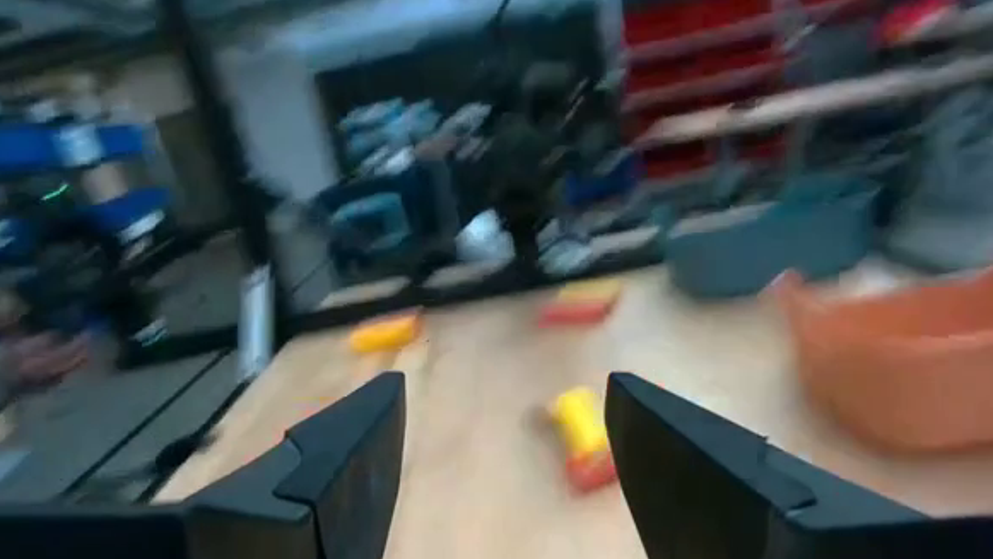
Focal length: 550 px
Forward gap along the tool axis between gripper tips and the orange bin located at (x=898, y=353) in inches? about 7 inches
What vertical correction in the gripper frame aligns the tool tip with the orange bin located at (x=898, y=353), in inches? 3 inches down
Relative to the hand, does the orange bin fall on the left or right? right
